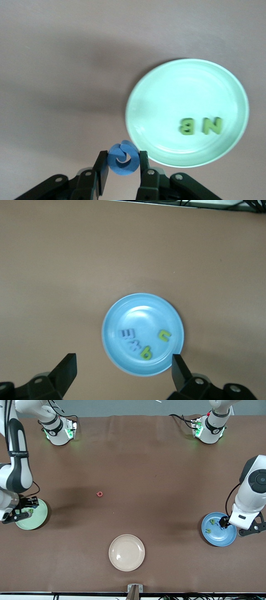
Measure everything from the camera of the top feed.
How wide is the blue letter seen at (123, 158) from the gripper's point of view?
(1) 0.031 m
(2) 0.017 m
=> 1
